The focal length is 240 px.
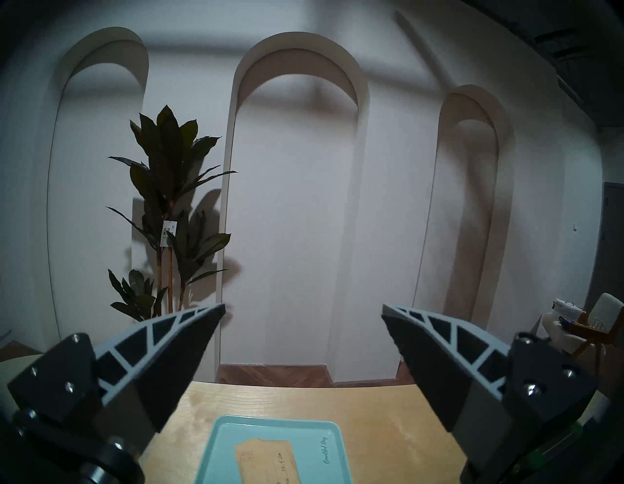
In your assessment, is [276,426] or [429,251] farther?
[429,251]

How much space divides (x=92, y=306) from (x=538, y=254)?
3575 millimetres

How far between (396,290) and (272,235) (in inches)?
35.66

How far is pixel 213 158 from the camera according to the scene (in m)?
1.24

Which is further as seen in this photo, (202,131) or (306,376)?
(306,376)

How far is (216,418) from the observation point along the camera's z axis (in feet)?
1.32

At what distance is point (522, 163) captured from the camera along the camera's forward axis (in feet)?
5.30

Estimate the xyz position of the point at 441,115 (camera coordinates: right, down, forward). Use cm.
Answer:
(100.4, -94.1, 164.2)

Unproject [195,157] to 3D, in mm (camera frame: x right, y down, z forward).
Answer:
(-509, -374, 1027)

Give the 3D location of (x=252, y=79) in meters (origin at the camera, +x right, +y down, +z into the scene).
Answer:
(-0.346, -1.013, 1.387)

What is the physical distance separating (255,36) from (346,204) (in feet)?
3.76

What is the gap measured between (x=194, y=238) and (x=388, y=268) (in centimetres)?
117.8

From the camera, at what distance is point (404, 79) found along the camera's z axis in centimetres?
136.0

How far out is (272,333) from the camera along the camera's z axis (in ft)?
5.47

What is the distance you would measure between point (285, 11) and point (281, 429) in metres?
1.86

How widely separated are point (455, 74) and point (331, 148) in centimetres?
104.0

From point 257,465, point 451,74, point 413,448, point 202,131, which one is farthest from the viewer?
point 451,74

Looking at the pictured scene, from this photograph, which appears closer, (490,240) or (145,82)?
(145,82)

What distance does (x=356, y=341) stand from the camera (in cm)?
156.1

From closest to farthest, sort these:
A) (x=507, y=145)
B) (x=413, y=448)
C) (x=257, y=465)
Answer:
(x=257, y=465) < (x=413, y=448) < (x=507, y=145)

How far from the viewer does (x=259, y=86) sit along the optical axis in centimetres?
140.1

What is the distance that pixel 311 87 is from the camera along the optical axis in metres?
1.45

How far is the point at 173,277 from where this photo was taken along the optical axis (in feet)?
4.13
